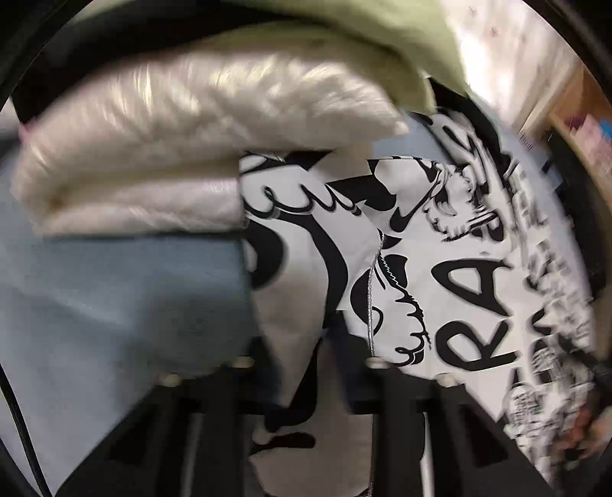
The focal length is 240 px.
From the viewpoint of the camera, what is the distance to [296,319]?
0.321 ft

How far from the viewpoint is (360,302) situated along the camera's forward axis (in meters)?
0.115

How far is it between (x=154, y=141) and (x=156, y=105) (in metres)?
0.018

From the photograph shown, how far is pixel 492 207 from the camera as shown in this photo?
0.660 ft

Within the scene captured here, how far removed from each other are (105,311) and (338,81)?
170mm

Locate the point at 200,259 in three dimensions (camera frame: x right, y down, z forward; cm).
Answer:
(-6.2, 0.0, 13.0)

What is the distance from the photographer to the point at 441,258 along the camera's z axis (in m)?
0.147

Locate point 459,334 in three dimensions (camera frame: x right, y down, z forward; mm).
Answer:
(99, 48, 123)

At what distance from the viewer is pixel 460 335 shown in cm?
12.3

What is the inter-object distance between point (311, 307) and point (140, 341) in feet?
0.318

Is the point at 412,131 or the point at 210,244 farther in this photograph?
the point at 412,131

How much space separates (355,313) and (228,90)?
0.114 metres

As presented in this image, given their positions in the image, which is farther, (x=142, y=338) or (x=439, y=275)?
(x=439, y=275)

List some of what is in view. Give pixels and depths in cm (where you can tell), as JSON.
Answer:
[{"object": "wooden shelf", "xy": [576, 97]}, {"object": "blue bed", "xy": [115, 298], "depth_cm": 10.7}]

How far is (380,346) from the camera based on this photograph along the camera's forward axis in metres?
0.111

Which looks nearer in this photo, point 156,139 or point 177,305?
point 156,139

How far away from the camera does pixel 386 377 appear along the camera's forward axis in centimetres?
6.9

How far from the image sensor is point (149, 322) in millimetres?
108
